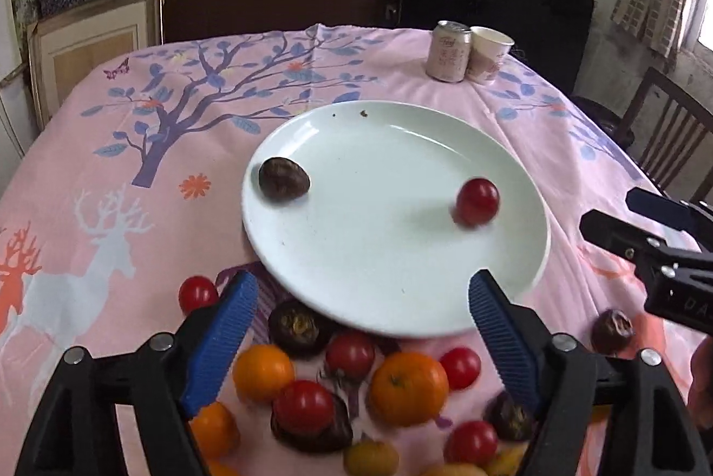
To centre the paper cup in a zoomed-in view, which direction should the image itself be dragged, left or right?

left

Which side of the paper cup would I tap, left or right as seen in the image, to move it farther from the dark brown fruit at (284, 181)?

left

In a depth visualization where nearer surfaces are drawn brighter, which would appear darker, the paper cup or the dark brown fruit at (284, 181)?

the paper cup

